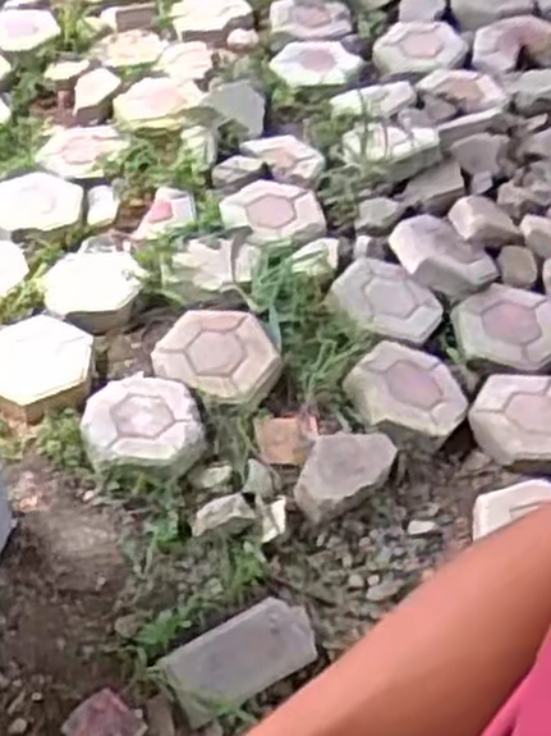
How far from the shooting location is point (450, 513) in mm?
1708

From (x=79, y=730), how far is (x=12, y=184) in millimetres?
1212

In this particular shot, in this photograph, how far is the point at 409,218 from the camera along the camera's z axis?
2160mm

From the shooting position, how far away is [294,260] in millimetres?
1984

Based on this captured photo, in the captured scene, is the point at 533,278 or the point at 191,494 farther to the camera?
the point at 533,278

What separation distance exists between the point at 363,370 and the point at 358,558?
381 millimetres

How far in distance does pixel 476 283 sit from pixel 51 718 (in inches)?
47.73

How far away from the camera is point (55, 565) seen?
58.41 inches

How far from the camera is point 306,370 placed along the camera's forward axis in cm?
182.1

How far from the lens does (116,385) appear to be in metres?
1.675

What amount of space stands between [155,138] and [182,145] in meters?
0.068

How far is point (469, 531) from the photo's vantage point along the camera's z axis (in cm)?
170.1

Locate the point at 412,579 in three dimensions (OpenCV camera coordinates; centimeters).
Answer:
(21.3, 33.5, 161.6)

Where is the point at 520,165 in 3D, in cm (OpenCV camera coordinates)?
(54.1, -45.0, 238.1)

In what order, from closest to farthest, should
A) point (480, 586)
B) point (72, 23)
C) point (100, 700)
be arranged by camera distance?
point (480, 586), point (100, 700), point (72, 23)

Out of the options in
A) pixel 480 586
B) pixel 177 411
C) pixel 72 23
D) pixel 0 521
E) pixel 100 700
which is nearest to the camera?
pixel 480 586

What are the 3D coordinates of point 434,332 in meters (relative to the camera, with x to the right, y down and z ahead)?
(0.295, -0.066, 1.979)

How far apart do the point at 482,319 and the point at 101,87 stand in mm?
1101

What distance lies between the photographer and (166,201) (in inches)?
83.26

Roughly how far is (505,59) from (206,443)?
1622 mm

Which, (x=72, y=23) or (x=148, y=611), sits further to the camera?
(x=72, y=23)

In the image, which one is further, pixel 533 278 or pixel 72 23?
pixel 72 23

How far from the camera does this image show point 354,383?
5.993 ft
